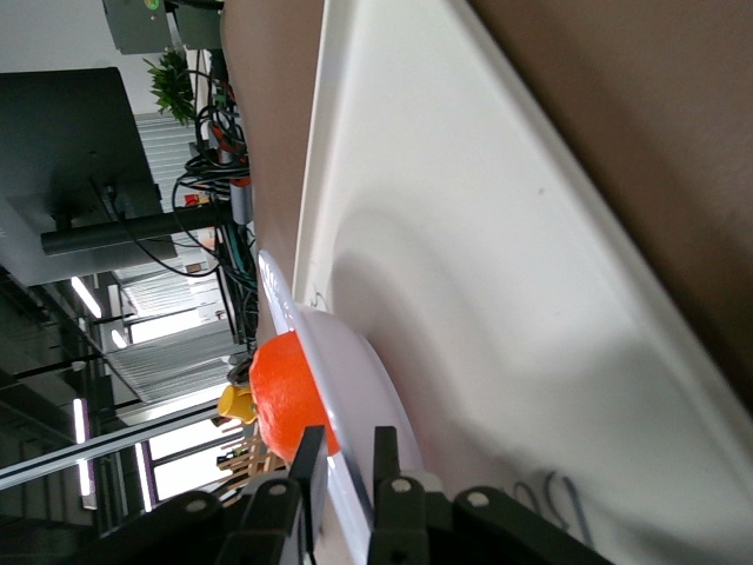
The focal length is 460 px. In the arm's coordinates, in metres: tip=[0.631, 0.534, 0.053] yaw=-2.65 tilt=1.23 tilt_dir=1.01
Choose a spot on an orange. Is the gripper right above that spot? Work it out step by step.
Orange: pixel (286, 394)
Going straight down, the gripper lands at: (458, 410)
Offset right in the image ≈ -0.057 m
Offset up in the image ≈ -0.023 m (measured in the arm's xy plane; from this camera angle, the point appears above the landing spot)
Image right, in the arm's axes = (cos(yaw), sin(yaw)) = (cos(-2.65), sin(-2.65)) = (-0.882, -0.472)
Image up, in the arm's axes = (-sin(yaw), cos(yaw)) = (0.472, -0.882)
Move = offset right * image right + offset up * image up = -0.057 * (-0.882, -0.472) + (-0.023) * (0.472, -0.882) = (0.039, 0.047) m
New position = tip + move = (0.631, 0.534) + (0.039, 0.047) = (0.670, 0.581) m
Length of the move = sqrt(0.039^2 + 0.047^2) = 0.061 m
Lined up (within 0.02 m)? 0.061 >= 0.02, so no
